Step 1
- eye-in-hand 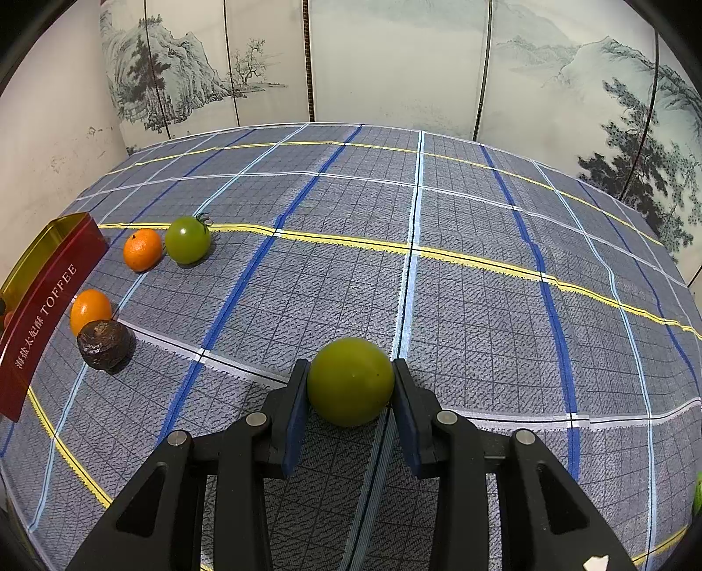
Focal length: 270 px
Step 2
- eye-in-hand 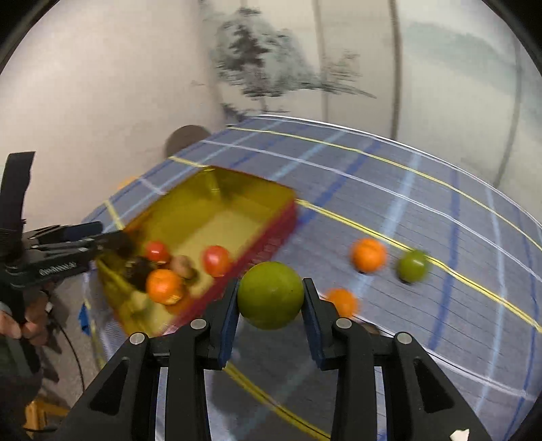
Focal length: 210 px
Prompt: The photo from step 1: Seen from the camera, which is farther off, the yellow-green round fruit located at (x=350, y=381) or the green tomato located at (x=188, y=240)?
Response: green tomato

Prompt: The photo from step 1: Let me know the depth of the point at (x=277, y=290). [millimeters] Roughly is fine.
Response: 162

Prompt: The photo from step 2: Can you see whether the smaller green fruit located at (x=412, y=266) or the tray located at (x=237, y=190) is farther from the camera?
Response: tray

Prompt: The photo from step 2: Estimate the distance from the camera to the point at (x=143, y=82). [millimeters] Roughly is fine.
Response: 1048

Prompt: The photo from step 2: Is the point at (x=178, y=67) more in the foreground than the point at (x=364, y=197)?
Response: No.

